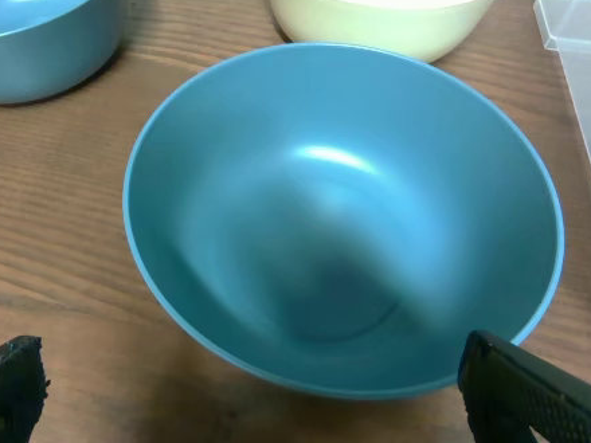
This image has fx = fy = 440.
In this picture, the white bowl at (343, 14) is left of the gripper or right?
right
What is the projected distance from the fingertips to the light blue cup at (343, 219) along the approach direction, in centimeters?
13.2 centimeters
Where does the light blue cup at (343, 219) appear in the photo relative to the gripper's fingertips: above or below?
above
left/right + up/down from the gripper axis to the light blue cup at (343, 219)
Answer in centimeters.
right 5.3 centimeters / down 3.7 centimeters
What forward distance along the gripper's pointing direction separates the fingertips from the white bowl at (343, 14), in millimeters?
201 millimeters
